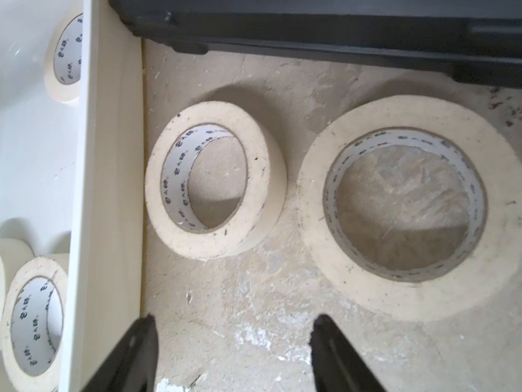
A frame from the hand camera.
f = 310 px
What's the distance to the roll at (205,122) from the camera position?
25.1 cm
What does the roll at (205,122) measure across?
11.8 cm
